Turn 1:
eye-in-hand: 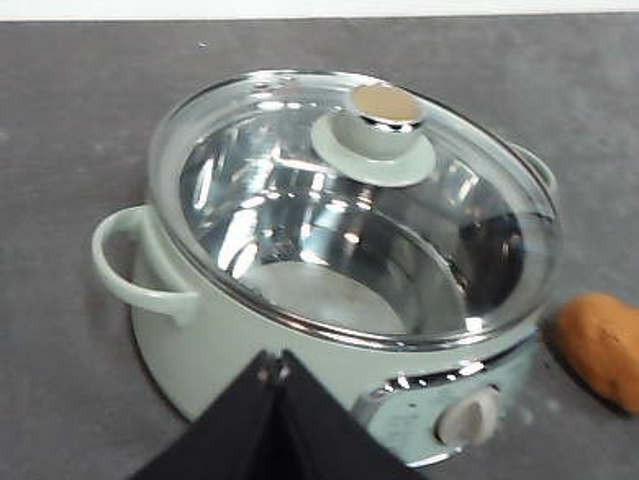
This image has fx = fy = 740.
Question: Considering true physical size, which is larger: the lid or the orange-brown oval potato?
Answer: The lid

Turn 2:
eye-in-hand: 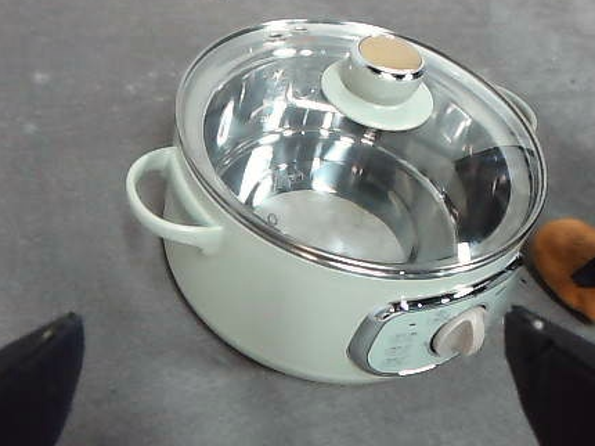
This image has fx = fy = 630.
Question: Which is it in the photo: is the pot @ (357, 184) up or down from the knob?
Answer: Up

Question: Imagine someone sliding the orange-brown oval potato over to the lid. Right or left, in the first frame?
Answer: Left

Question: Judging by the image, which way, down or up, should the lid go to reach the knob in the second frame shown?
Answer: Down

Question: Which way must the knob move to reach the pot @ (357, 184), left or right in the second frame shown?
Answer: Left

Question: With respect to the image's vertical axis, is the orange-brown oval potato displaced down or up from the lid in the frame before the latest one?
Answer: Down

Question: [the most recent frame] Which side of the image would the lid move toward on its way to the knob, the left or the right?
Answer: Right

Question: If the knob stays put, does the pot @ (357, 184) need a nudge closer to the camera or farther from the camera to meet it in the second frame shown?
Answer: Closer

